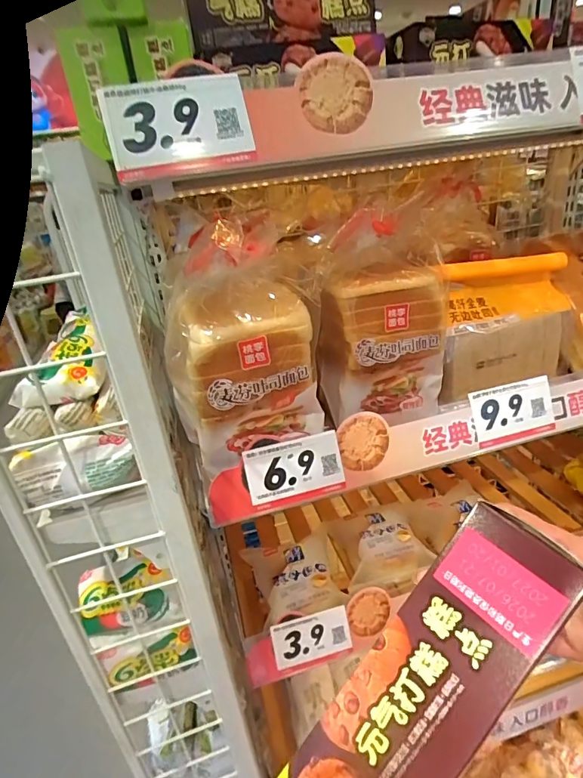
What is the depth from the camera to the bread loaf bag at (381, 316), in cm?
48.6
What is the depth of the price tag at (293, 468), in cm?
43.9
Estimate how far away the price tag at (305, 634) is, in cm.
54.6
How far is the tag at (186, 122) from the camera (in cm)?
30.3
